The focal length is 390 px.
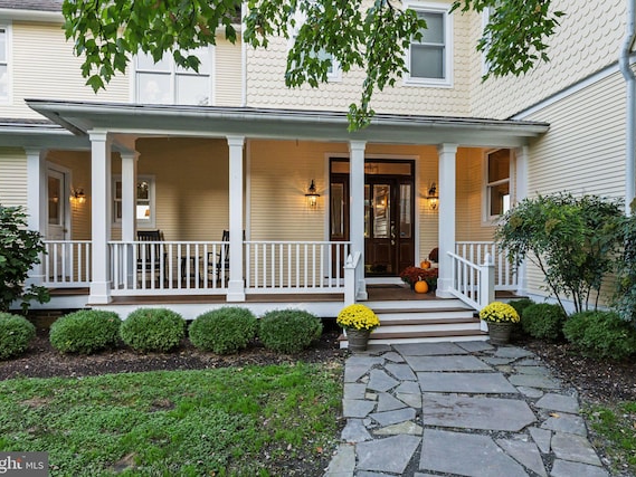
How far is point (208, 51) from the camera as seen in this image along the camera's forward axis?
8673 millimetres

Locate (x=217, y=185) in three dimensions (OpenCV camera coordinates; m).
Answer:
(-2.34, -1.23, 9.09)

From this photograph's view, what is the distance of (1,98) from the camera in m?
8.10

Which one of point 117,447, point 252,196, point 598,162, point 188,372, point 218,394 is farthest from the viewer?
point 252,196

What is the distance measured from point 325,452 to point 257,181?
6.16m

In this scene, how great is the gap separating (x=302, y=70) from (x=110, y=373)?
4.41 metres

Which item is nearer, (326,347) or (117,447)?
(117,447)

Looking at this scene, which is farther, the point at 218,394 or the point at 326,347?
the point at 326,347

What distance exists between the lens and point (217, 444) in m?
2.90

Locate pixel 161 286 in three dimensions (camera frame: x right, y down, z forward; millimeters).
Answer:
(-2427, 747, 6070)

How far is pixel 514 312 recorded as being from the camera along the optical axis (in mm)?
5454

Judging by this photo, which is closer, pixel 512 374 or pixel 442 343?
pixel 512 374

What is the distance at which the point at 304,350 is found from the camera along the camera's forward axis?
528 centimetres

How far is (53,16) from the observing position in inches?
321

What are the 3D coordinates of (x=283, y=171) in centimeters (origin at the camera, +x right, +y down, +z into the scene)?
(-73, -143, 824)

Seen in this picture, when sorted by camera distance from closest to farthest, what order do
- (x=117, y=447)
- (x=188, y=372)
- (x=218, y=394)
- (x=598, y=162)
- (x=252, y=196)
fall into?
(x=117, y=447), (x=218, y=394), (x=188, y=372), (x=598, y=162), (x=252, y=196)

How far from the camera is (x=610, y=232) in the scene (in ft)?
14.3

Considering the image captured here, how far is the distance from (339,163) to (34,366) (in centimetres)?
627

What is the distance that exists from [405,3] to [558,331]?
7.17 metres

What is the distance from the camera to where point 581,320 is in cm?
466

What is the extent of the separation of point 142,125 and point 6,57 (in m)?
4.91

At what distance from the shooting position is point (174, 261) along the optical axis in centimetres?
892

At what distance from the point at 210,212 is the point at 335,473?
729 centimetres
